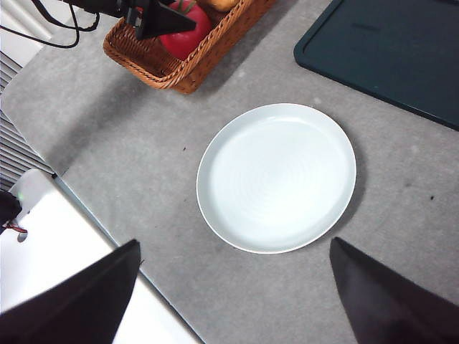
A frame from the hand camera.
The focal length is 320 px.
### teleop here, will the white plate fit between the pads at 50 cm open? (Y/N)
Y

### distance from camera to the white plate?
It's about 38.0 cm away.

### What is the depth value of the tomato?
46.7 cm, roughly.

